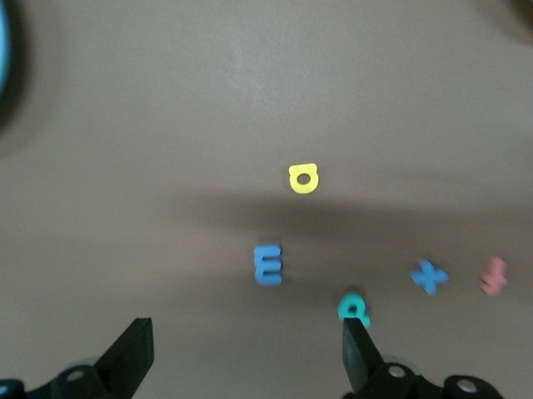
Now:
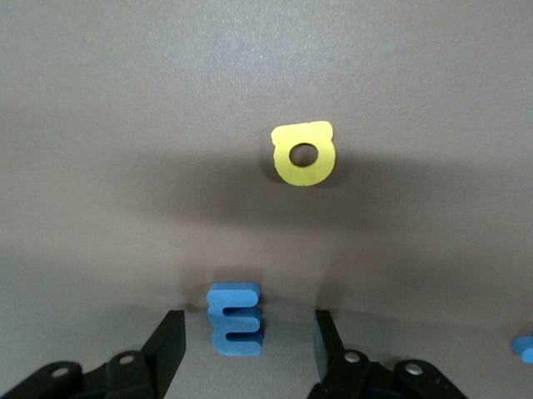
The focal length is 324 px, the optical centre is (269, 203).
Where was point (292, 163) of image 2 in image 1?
[298, 183]
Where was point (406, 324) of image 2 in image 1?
[357, 265]
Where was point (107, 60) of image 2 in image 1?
[210, 134]
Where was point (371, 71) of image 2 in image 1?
[333, 140]
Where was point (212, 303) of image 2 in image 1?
[256, 255]
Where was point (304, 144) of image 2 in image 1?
[303, 174]
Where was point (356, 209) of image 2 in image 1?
[329, 204]
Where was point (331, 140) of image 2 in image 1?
[316, 172]
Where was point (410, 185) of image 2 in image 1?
[354, 193]
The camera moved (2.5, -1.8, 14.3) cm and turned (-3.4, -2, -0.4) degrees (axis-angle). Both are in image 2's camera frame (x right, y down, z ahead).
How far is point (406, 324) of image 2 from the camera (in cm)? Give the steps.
Same point in image 1: (357, 265)
Lens distortion: small
Corrected for the turn = (357, 265) rotated by (3.4, 2, 0.4) degrees = (368, 246)
Shift in y = 246 - 324 = -78 px
Pixels from centre = 246 - 203 = 43 px
Depth = (focal length * move down - pixels from centre * move ahead) / shift = (324 * (-1.8) - 43 * 14.3) / (-78) = (-583.2 - 614.9) / (-78) = -1198.1 / (-78) = 15.4 cm
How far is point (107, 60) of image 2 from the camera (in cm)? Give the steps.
Same point in image 1: (210, 134)
Lens distortion: small
Corrected for the turn = (210, 134) rotated by (3.4, 2, 0.4) degrees = (221, 114)
Shift in x = 221 - 107 = 114 px
Pixels from centre = 221 - 269 = -48 px
Depth = (focal length * move right - pixels from centre * move ahead) / shift = (324 * 2.5 - (-48) * 14.3) / 114 = (810 - (-686.4)) / 114 = 1496.4 / 114 = 13.1 cm
